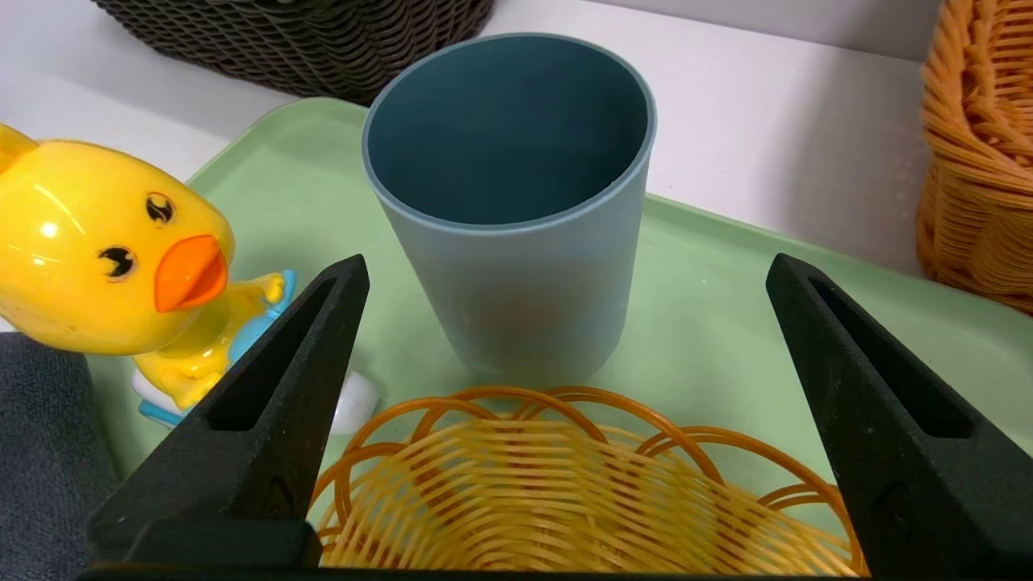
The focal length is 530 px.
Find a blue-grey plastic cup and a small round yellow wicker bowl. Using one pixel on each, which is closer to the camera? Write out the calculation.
Blue-grey plastic cup: pixel (513, 201), depth ~ 18.7 cm
Small round yellow wicker bowl: pixel (565, 491), depth ~ 15.1 cm
Depths: 15.1 < 18.7
Answer: small round yellow wicker bowl
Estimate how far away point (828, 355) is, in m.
0.092
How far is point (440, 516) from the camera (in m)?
0.150
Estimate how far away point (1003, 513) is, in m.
0.061
